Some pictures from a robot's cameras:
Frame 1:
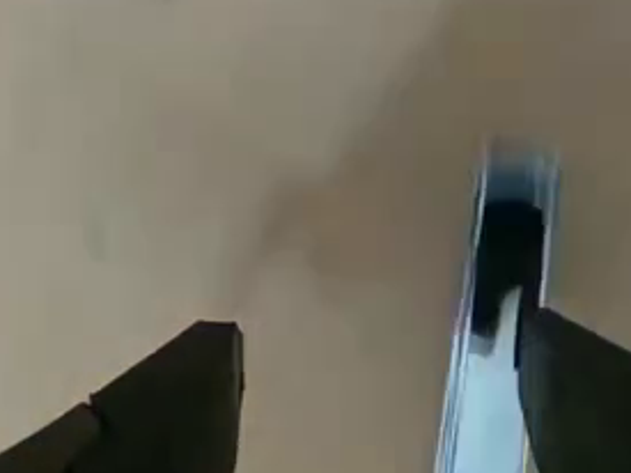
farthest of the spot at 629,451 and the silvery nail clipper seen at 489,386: the silvery nail clipper seen at 489,386
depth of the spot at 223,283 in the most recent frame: 13.1 cm
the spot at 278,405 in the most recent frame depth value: 14.0 cm
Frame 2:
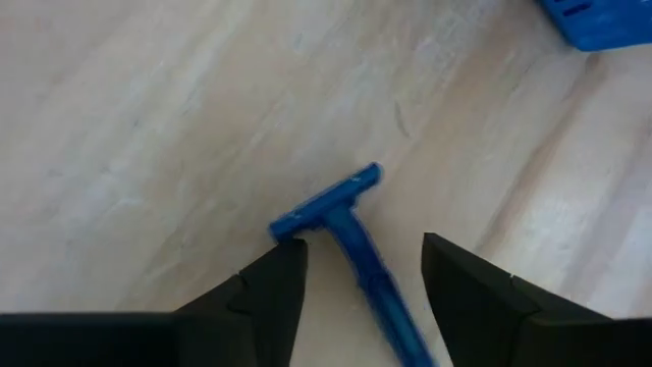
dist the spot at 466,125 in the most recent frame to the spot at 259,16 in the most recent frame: 6.9 cm
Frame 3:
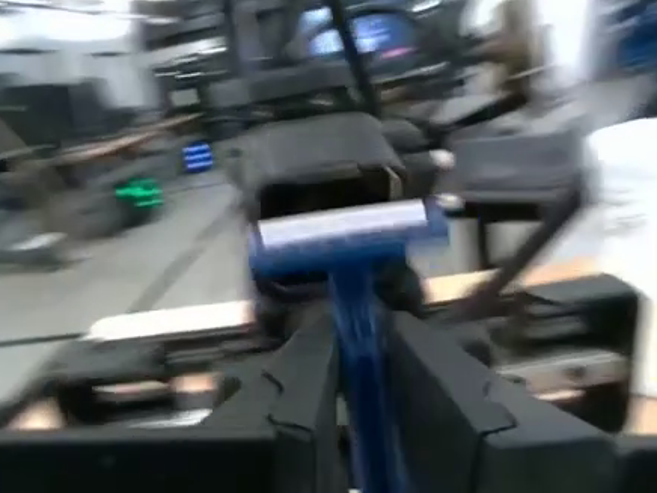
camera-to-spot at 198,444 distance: 3.5 cm
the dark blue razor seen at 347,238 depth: 9.7 cm
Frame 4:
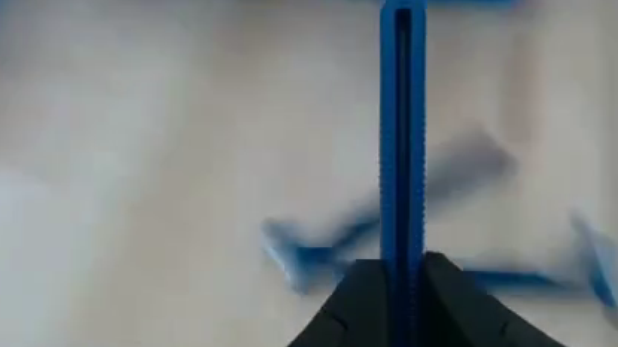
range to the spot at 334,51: 22.9 cm
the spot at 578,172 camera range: 17.8 cm
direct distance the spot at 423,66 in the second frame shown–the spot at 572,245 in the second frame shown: 8.3 cm
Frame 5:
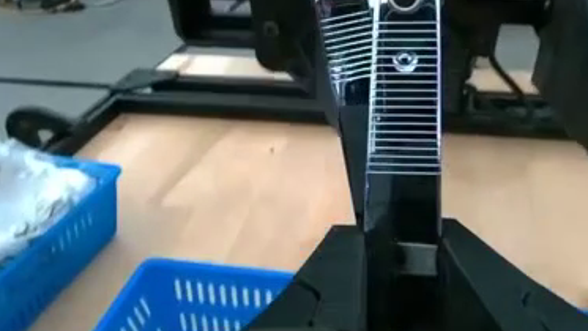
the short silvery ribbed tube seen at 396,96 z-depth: 9.7 cm
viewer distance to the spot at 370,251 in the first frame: 12.4 cm
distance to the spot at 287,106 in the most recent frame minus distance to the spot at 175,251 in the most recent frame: 15.2 cm
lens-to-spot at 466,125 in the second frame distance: 10.3 cm
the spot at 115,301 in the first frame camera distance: 13.7 cm
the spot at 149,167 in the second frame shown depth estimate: 8.6 cm
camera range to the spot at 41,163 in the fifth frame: 38.0 cm
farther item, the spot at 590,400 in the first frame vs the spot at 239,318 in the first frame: the spot at 239,318 in the first frame
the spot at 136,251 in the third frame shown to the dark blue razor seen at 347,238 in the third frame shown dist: 443.2 cm
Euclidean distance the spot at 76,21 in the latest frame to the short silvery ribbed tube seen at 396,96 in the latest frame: 413.0 cm
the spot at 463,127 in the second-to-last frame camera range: 19.8 cm
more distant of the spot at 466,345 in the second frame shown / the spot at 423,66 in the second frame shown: the spot at 423,66 in the second frame shown
